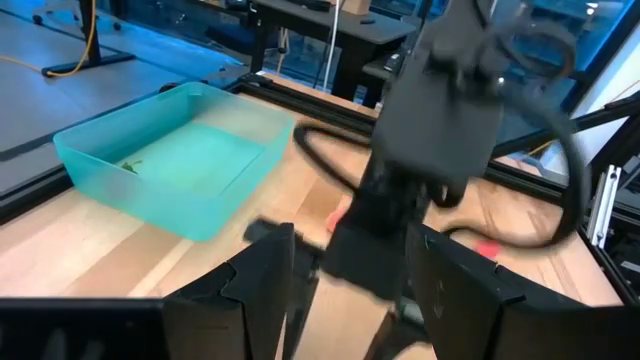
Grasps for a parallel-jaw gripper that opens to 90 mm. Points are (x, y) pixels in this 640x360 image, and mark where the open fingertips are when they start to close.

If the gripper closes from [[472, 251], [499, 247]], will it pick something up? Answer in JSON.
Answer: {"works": false, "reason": "finger_hits_object"}

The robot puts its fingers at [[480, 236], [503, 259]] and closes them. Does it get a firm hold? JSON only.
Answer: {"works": true}

